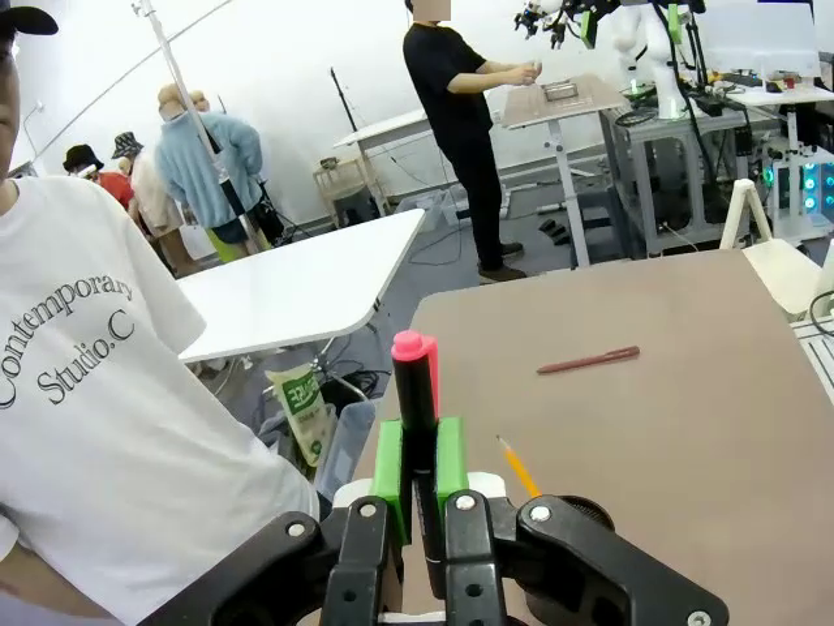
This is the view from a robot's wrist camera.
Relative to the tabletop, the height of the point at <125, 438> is 0.212 m.
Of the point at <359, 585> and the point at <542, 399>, the point at <359, 585> is higher.
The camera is 0.431 m above the tabletop.
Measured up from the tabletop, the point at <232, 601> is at 0.356 m.
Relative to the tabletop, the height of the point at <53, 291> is 0.375 m.
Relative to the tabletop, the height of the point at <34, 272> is 0.407 m.
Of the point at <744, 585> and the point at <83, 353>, the point at <744, 585> is lower.
